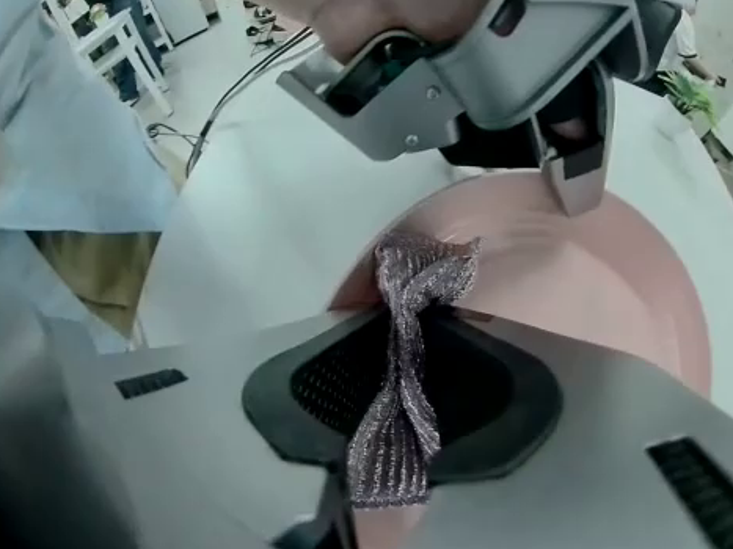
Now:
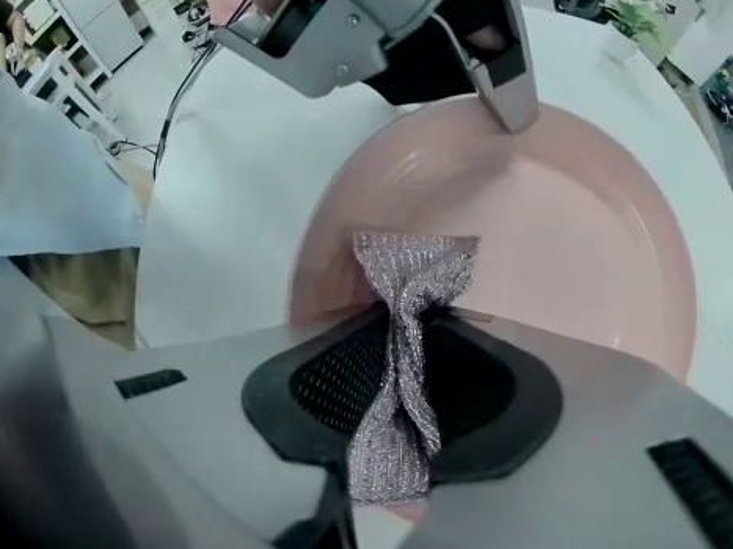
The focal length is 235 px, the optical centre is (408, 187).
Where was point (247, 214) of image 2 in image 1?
[277, 245]
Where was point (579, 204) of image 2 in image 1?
[616, 296]
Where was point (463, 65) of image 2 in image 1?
[538, 150]
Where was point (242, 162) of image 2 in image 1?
[282, 187]
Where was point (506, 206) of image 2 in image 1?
[544, 290]
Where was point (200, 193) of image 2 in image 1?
[232, 209]
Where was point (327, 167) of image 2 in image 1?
[369, 214]
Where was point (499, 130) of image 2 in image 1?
[555, 210]
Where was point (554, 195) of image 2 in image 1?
[593, 284]
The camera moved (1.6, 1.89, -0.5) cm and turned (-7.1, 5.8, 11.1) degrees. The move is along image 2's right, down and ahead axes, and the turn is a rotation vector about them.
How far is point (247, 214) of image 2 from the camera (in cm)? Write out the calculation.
In image 1: (277, 245)
Lens distortion: too large to triangulate
Estimated depth ≈ 13.5 cm
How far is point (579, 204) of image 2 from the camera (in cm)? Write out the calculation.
In image 1: (616, 296)
Lens distortion: too large to triangulate
Estimated depth ≈ 14.9 cm
